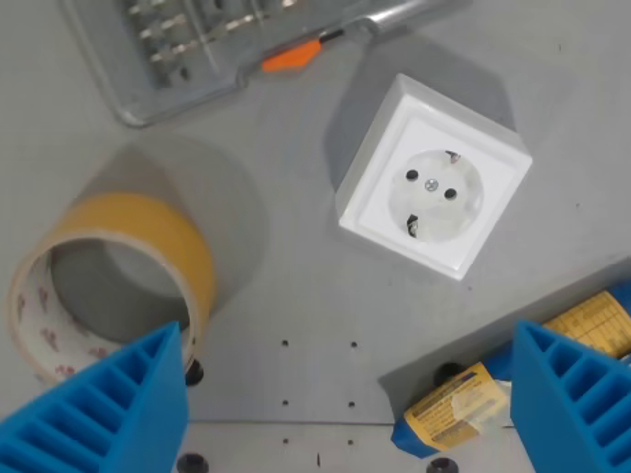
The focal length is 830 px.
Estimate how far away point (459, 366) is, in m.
0.44
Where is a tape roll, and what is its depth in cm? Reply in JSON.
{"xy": [52, 337], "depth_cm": 39.8}
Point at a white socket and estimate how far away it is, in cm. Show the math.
Position in the image: (437, 171)
Edge pixels: (396, 251), (469, 109)
Span in pixels = sqrt((469 - 396)^2 + (251 - 109)^2) = 160 px
True span ≈ 6.9 cm
Depth = focal length * true span / span in pixels = 830 * 6.9 / 160 = 35.8 cm
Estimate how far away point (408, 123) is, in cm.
33.4
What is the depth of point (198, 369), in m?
0.44
